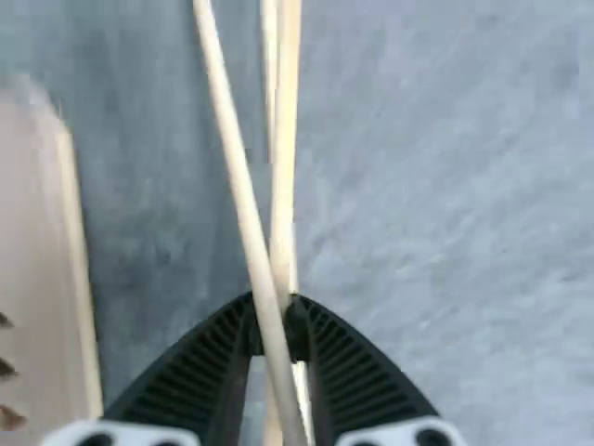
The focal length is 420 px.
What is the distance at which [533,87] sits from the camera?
5.35 inches

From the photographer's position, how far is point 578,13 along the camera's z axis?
132 mm

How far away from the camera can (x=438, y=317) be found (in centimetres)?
14.4

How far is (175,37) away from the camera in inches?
5.87

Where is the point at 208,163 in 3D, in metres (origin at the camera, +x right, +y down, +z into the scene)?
(-0.036, -0.022, 0.152)

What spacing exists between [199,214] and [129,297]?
0.139ft

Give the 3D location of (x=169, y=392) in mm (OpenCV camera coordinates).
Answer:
(-28, 34, 84)

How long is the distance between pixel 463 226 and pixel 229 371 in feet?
0.298

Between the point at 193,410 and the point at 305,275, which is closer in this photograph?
the point at 193,410

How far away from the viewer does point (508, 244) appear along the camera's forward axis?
0.460 feet

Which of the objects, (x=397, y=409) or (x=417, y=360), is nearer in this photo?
(x=397, y=409)

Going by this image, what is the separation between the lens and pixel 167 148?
15.3 cm

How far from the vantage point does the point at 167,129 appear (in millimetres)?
153

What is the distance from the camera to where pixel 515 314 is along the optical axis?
141 millimetres

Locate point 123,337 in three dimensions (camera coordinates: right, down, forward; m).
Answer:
(-0.070, 0.044, 0.160)

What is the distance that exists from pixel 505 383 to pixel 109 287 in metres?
0.146

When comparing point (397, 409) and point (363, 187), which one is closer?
point (397, 409)

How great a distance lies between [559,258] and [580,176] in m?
0.028

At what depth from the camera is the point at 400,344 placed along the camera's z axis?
0.481 ft

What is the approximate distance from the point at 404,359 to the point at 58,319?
0.126 m

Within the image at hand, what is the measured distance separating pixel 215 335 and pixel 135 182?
0.079 meters
